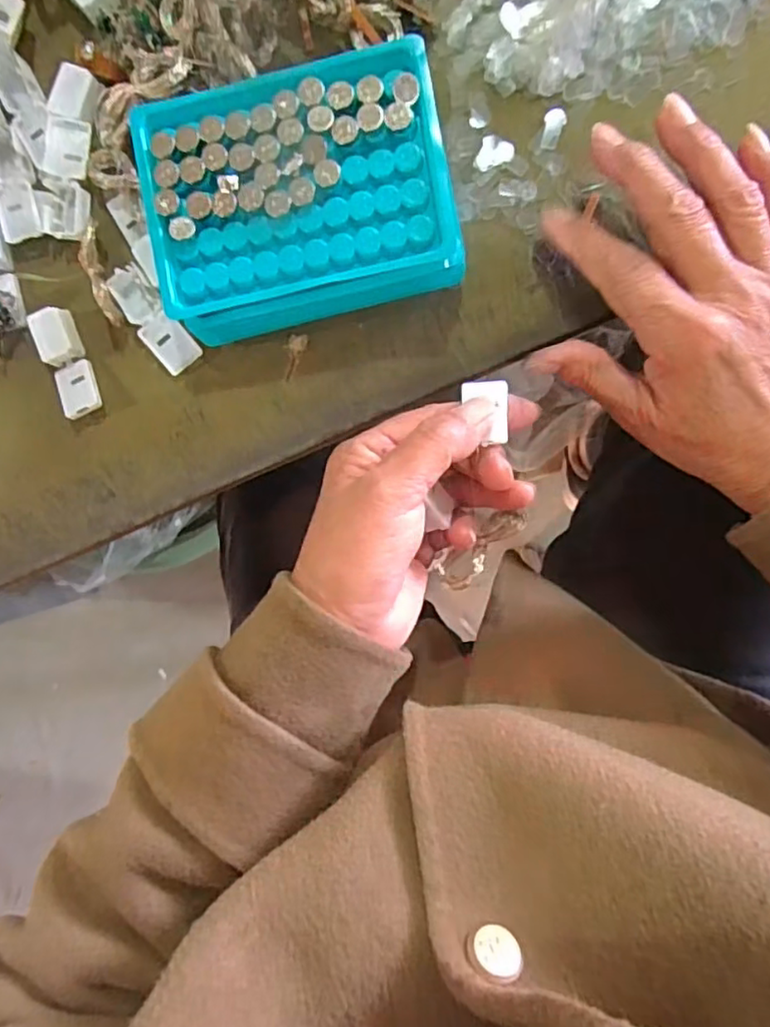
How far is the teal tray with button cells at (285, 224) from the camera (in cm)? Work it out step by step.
Edges: (148, 233), (447, 157)
Real span ~ 14.0 cm
Span in pixels = sqrt((447 - 148)**2 + (233 - 157)**2) = 309 px
Focal length ~ 630 px
Distance = focal length * real span / span in pixels = 630 * 14.0 / 309 = 28.5 cm
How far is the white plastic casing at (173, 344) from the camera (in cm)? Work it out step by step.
Edges: (148, 319), (190, 366)
Real span ~ 3.1 cm
Span in pixels = sqrt((190 - 148)**2 + (366 - 319)**2) = 63 px
Distance = focal length * real span / span in pixels = 630 * 3.1 / 63 = 31.0 cm
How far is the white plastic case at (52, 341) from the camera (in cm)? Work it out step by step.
Edges: (44, 308), (66, 365)
Real span ~ 3.0 cm
Span in pixels = sqrt((66 - 44)**2 + (365 - 308)**2) = 61 px
Distance = focal length * real span / span in pixels = 630 * 3.0 / 61 = 31.0 cm
